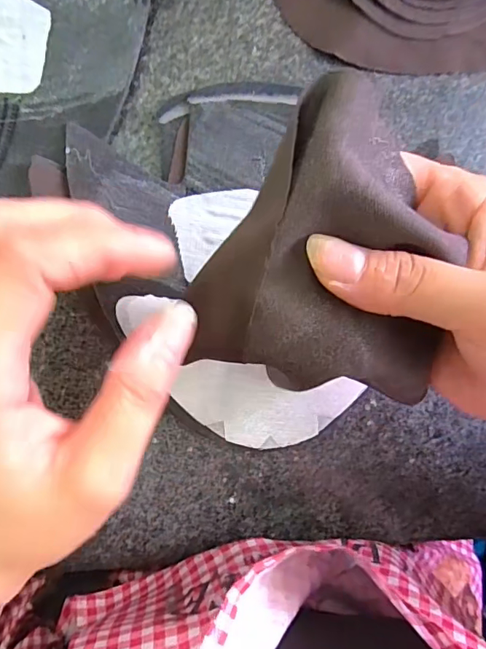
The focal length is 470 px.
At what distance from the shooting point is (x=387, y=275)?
15.3cm

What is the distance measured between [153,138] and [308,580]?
23.4 cm

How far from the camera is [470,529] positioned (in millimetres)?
277

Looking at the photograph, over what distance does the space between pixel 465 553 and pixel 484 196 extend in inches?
12.07

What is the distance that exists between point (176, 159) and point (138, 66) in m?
0.051

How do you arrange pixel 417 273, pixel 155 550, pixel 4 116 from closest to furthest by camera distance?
pixel 417 273
pixel 4 116
pixel 155 550

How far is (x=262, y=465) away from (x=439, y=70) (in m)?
0.237

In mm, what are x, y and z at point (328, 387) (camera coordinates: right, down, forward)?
(47, 35, 257)

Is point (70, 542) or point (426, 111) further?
point (426, 111)

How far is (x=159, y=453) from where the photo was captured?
0.840ft

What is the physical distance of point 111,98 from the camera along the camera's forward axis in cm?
23.8

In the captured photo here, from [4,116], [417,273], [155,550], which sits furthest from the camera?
[155,550]

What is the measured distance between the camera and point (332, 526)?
268 mm

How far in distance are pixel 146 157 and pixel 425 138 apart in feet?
0.498

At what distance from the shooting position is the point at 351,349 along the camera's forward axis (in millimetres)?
164

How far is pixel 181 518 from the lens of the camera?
259 millimetres

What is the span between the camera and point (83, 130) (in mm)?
236

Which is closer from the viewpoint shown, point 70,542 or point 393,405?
point 70,542

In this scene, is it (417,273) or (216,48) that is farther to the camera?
(216,48)

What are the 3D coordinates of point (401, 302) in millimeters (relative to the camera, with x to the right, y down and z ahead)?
(51, -7, 153)

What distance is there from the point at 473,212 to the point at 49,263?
0.139 metres

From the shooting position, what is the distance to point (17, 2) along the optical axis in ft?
0.747

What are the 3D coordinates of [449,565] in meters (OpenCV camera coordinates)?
(0.146, 0.171, 0.330)
